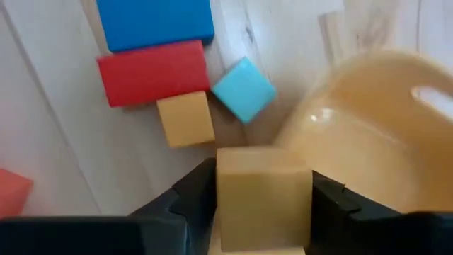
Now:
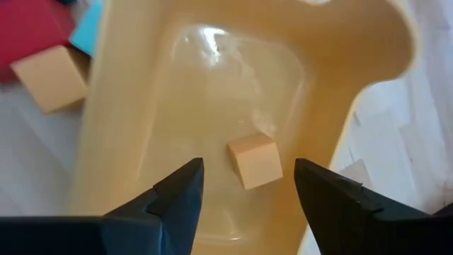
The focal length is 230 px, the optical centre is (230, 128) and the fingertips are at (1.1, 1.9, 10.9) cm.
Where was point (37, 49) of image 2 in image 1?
[183, 90]
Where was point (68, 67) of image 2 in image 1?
[204, 112]
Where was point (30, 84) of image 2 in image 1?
[166, 119]
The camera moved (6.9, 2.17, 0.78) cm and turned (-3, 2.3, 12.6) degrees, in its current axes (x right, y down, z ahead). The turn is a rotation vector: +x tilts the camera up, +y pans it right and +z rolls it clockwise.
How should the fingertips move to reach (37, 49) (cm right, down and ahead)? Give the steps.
In image 1: (183, 90)
Lens distortion: small
Corrected for the turn = (183, 90) rotated by (3, -2.3, -12.6) degrees = (164, 90)
Disparity in x = 164 − 37 = 127 px
Pixels from centre = 164 − 230 = -66 px
Depth = (focal length × move right − pixels from centre × move ahead) / disparity = (230 × 6.9 − (-66) × 0.78) / 127 = (1587 − (-51.48)) / 127 = 1638.48 / 127 = 12.9 cm
Right of the camera ≈ -11.0 cm
Down from the camera ≈ -4.5 cm
Offset = (right, down, depth) − fingertips = (-11.0, -4.5, 12.9) − (1.1, 1.9, 10.9) = (-12.1, -6.4, 2.0) cm
If I closed now, would that point be between the fingertips? no
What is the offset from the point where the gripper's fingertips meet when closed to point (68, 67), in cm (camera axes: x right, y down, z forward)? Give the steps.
In image 1: (204, 112)
Lens distortion: small
Corrected for the turn = (204, 112) rotated by (3, -2.3, -12.6) degrees = (190, 107)
Disparity in x = 190 − 68 = 122 px
Pixels from centre = 190 − 230 = -40 px
Depth = (focal length × move right − pixels from centre × move ahead) / disparity = (230 × 6.9 − (-40) × 0.78) / 122 = (1587 − (-31.2)) / 122 = 1618.2 / 122 = 13.3 cm
Right of the camera ≈ -9.5 cm
Down from the camera ≈ -3.6 cm
Offset = (right, down, depth) − fingertips = (-9.5, -3.6, 13.3) − (1.1, 1.9, 10.9) = (-10.6, -5.5, 2.4) cm
If I closed now, would that point be between the fingertips? no
